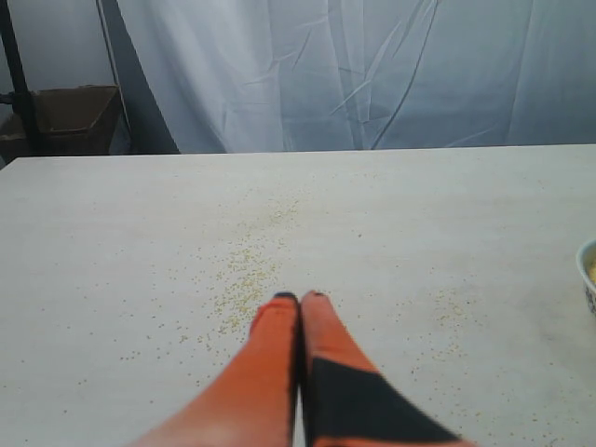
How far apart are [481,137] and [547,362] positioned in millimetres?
573

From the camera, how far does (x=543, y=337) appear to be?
36.9cm

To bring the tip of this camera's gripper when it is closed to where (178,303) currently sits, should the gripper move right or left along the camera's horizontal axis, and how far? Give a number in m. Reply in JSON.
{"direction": "left", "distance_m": 0.110}

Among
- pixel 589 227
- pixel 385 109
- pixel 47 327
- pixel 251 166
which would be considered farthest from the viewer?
pixel 385 109

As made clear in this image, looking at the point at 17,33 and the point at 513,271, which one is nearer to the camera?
the point at 513,271

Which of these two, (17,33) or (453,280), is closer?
(453,280)

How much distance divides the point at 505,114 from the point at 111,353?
742 mm

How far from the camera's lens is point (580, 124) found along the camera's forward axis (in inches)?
32.10

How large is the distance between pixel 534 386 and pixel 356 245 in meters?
0.210

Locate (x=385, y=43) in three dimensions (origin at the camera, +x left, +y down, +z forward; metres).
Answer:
(-0.151, -0.271, 0.782)

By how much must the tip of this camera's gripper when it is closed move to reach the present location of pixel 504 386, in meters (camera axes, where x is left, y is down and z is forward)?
(-0.148, 0.100, 0.213)

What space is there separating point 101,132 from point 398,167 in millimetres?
578

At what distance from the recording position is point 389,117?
0.843 metres

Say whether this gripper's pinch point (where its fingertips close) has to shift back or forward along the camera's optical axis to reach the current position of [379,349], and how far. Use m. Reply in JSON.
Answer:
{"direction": "forward", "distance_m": 0.247}

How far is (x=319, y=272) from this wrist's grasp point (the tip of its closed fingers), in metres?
0.337

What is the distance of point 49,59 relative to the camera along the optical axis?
0.948 m

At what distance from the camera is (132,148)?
1.041 meters

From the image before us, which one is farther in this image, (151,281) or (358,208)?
(358,208)

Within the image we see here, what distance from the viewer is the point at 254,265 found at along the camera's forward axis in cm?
46.9

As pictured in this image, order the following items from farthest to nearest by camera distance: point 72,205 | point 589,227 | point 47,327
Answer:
point 72,205 → point 589,227 → point 47,327

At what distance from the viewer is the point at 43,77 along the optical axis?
0.968 meters

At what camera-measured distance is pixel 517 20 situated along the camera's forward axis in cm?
74.8

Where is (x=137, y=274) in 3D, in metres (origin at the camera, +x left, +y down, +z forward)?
(0.160, 0.072, 0.463)

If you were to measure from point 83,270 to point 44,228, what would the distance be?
0.118m

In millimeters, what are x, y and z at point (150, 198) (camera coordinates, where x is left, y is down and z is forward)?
(192, -5, 605)

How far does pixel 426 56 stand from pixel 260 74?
0.289 meters

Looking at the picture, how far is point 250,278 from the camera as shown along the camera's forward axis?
0.449m
